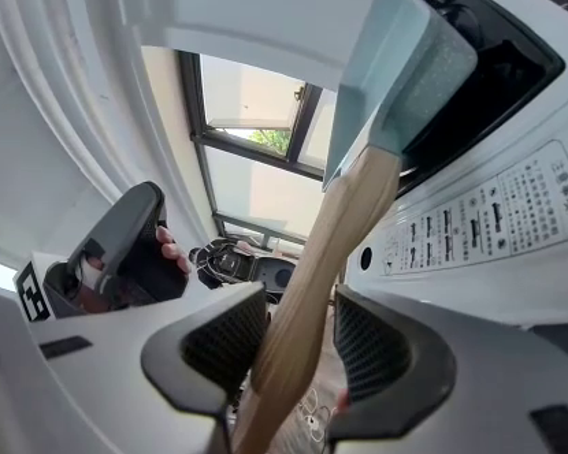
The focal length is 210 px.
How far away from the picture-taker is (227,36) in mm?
623

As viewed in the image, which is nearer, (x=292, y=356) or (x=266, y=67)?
(x=292, y=356)

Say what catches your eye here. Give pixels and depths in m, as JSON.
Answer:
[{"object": "wooden handle", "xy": [334, 239], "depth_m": 0.087}]

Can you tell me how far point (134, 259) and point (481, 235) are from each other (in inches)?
10.25

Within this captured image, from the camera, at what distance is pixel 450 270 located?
91 millimetres

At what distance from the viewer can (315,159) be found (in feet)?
5.416

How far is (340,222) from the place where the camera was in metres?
0.086

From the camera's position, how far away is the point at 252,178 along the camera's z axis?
2.157 metres

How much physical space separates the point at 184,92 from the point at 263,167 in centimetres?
96.7

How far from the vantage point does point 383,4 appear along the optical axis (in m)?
0.125

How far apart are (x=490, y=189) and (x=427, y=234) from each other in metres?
0.049

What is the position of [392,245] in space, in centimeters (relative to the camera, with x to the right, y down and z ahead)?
(8.6, 1.7, 15.5)

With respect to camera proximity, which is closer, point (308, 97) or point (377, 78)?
point (377, 78)

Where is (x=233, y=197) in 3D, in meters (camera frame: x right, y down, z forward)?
(-0.672, -0.377, 2.694)

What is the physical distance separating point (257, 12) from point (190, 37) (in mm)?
334

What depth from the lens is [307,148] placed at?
61.23 inches

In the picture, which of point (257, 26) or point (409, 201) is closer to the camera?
point (409, 201)

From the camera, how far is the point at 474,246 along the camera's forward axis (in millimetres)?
78
